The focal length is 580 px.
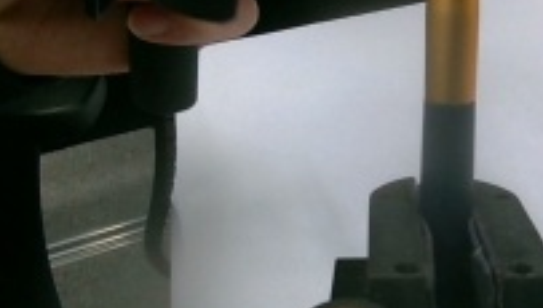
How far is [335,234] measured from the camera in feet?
0.986

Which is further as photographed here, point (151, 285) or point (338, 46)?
point (151, 285)

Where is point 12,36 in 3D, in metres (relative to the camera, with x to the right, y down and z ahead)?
(-0.099, -0.046, 0.255)

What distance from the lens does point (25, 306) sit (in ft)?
1.602

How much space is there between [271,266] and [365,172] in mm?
84

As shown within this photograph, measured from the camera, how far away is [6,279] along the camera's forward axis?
18.60 inches

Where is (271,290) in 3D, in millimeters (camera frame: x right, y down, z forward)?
(1, 65, 279)

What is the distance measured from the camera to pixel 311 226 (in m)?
0.310

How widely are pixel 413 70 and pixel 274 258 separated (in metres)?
0.201

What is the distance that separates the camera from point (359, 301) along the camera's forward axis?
0.237 feet

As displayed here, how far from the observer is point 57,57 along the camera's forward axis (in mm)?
259

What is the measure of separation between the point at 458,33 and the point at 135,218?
1502mm

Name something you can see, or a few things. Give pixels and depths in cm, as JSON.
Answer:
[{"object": "thin brush handle", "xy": [450, 20], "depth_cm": 8.5}]

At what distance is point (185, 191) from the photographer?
0.363 meters

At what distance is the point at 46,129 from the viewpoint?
1.251 feet

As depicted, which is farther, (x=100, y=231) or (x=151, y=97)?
(x=100, y=231)

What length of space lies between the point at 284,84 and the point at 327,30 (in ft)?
0.310

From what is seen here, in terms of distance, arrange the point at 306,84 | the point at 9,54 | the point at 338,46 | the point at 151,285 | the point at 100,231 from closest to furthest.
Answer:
1. the point at 9,54
2. the point at 306,84
3. the point at 338,46
4. the point at 151,285
5. the point at 100,231
